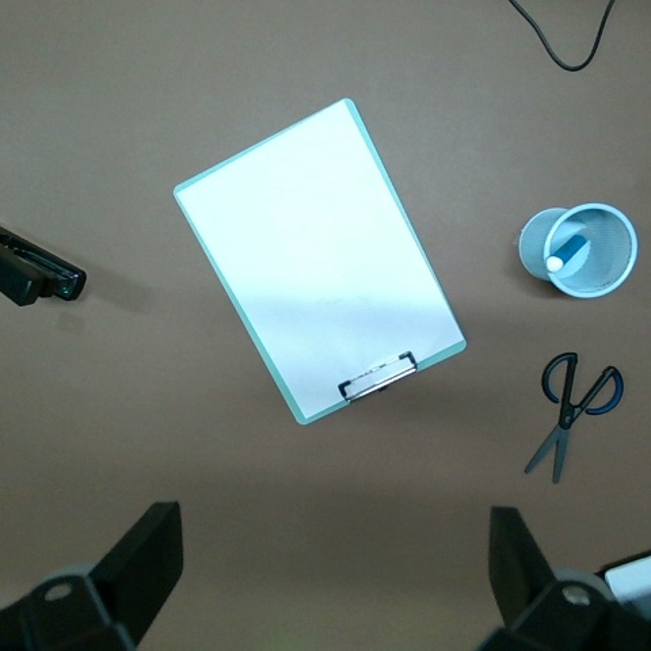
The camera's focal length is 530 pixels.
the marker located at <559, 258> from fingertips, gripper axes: right by 189 millimetres / up by 87 millimetres / forward by 343 millimetres
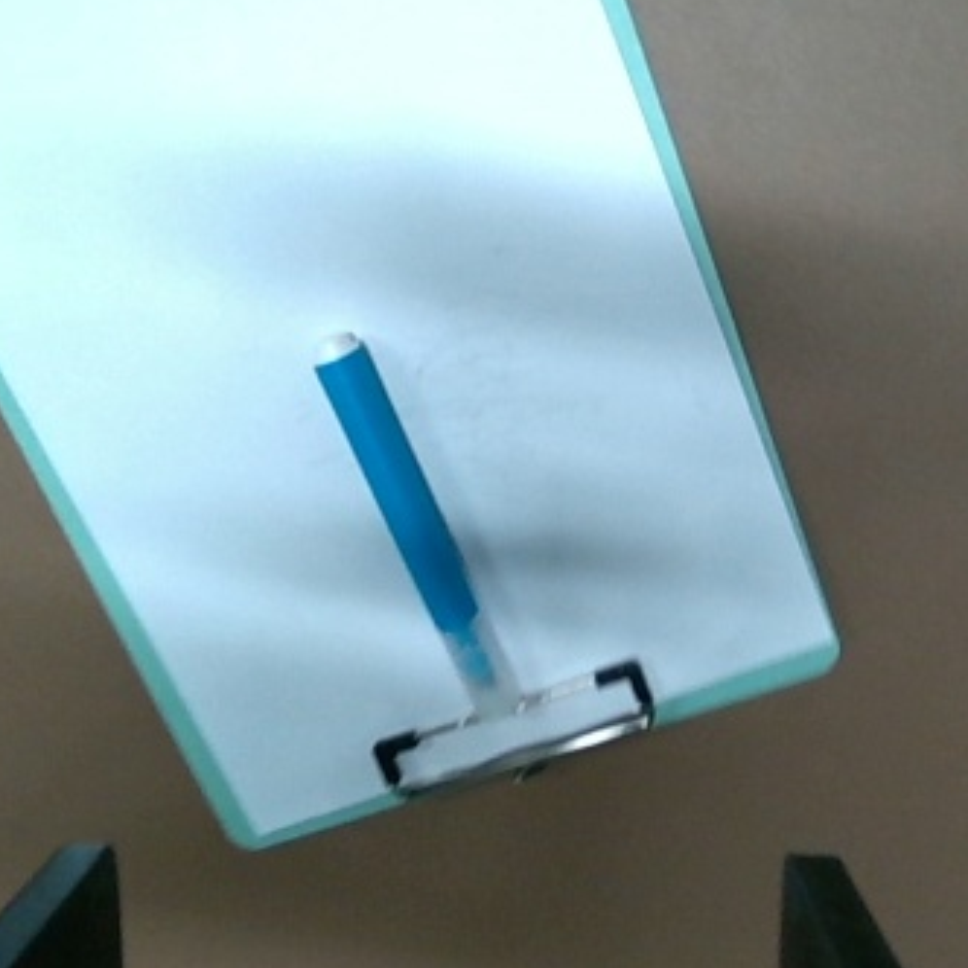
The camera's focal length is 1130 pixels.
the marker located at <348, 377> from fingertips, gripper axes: left by 43 millimetres / up by 67 millimetres / forward by 180 millimetres
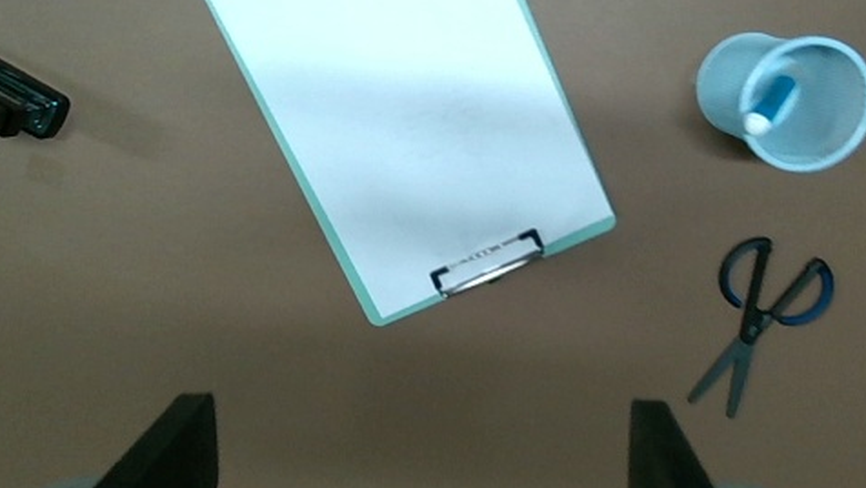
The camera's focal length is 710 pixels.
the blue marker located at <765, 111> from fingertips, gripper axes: right by 207 millimetres / up by 56 millimetres / forward by 311 millimetres
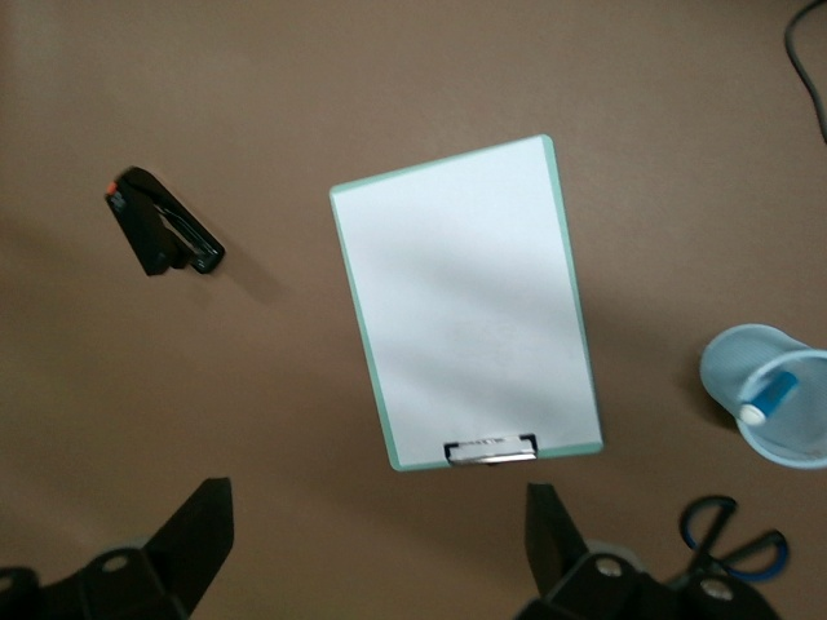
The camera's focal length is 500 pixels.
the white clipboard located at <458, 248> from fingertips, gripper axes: right by 54 millimetres / up by 84 millimetres / forward by 338 millimetres
